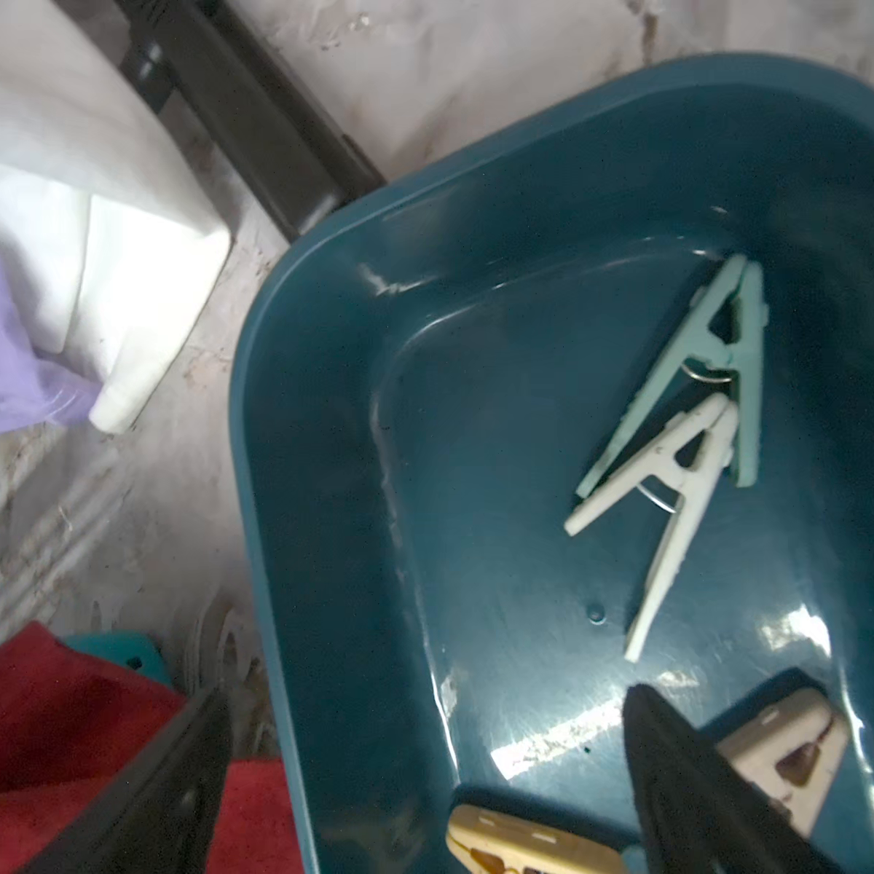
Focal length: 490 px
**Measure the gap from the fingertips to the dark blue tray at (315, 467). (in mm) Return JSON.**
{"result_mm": 86}

